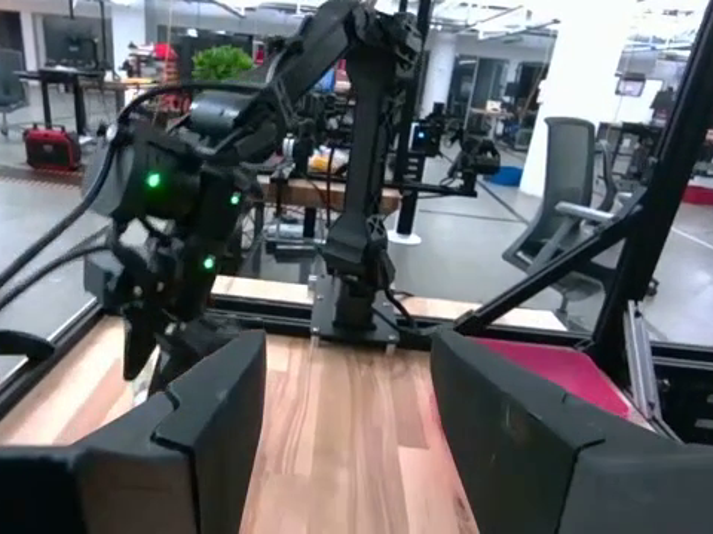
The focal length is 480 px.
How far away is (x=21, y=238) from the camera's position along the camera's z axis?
305.6 centimetres

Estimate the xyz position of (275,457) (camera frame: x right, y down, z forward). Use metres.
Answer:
(-0.082, 0.193, 0.479)

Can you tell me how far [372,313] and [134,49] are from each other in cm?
463.1

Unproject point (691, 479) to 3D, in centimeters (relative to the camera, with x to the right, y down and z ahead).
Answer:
(3.1, 2.0, 4.7)

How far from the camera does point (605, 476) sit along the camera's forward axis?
0.057 m

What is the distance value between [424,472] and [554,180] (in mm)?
2162

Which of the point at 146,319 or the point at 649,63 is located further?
the point at 649,63

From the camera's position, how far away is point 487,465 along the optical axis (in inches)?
3.28

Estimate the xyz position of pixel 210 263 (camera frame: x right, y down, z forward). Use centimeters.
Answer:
(-11.7, -0.3, 37.5)

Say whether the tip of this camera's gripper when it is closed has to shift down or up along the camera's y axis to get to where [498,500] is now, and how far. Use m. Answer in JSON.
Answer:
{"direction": "down", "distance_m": 0.018}

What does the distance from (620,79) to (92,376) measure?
5418 millimetres

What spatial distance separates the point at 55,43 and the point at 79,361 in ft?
16.015

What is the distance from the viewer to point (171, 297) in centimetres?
37.1

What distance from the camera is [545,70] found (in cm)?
472.5

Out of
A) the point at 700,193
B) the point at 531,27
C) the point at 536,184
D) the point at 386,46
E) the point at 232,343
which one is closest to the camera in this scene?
the point at 232,343

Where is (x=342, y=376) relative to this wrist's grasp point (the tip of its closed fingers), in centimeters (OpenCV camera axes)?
(-2.0, 12.3, 52.1)

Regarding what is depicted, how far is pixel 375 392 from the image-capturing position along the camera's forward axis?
0.606m

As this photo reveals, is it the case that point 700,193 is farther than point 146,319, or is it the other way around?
point 700,193

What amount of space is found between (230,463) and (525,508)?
0.147 ft

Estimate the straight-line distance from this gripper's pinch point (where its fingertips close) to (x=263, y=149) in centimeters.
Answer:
31.3

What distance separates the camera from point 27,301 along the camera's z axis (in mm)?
2293

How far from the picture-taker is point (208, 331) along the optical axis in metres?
0.417

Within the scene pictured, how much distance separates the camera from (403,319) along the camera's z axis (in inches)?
29.58

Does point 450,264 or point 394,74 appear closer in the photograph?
point 394,74

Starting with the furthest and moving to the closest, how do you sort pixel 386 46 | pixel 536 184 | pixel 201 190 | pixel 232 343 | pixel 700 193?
pixel 700 193 > pixel 536 184 > pixel 386 46 > pixel 201 190 > pixel 232 343

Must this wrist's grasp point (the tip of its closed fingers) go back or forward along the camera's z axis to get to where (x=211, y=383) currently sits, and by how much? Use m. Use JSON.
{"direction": "back", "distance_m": 0.035}

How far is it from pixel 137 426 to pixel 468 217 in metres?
4.715
